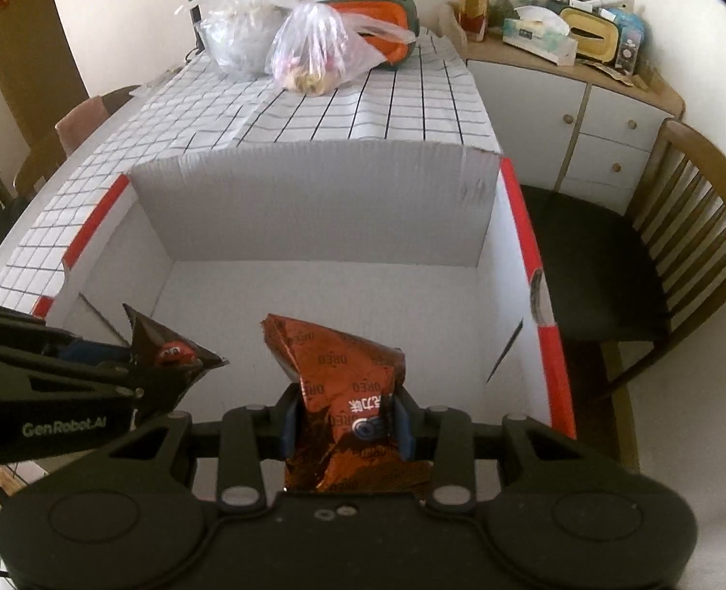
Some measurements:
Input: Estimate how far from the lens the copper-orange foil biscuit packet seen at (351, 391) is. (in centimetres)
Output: 12.2
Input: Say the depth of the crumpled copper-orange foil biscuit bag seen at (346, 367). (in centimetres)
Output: 13.1
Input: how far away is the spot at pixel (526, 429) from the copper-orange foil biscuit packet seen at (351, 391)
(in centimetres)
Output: 6.3
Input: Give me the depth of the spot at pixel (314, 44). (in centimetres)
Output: 44.5
